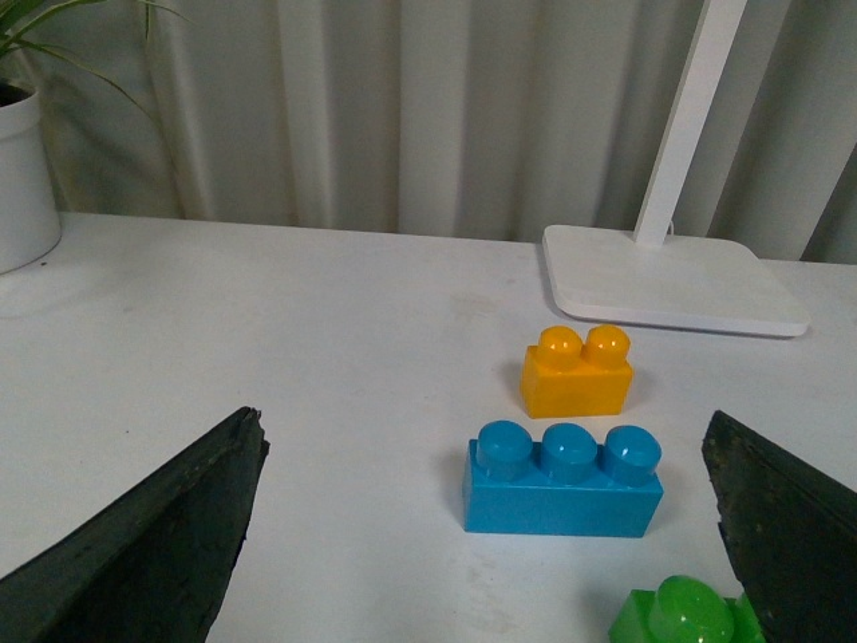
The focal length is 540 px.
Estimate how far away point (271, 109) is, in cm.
59.3
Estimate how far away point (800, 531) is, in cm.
7.7
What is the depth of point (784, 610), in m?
0.081
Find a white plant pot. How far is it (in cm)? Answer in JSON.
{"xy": [24, 181], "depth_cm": 46.9}
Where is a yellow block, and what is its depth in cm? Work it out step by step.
Pixel: (576, 374)
Edges: (522, 373), (632, 369)
Span in pixels = sqrt((632 - 522)**2 + (373 - 369)**2) = 110 px
Actual span ~ 7.0 cm
Depth = focal length * actual span / span in pixels = 540 * 7.0 / 110 = 34.4 cm
